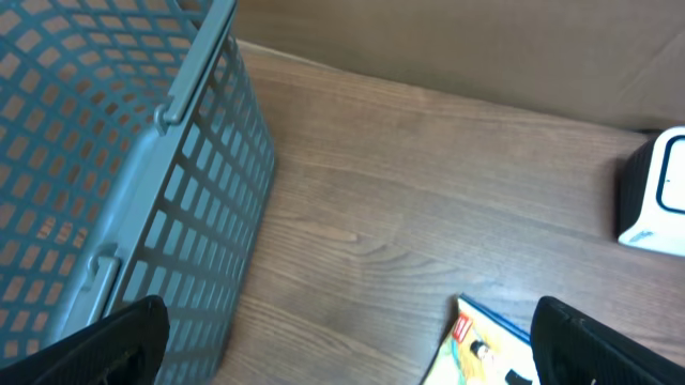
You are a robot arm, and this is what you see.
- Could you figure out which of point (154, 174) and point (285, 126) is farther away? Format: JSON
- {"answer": "point (285, 126)"}
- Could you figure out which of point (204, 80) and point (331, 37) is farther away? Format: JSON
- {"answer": "point (331, 37)"}
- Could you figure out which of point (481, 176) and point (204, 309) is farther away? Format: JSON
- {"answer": "point (481, 176)"}
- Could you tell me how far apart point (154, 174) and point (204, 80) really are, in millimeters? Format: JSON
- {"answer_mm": 75}
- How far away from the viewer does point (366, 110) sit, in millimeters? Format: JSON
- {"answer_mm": 539}
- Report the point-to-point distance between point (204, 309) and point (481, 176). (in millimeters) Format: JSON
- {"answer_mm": 376}
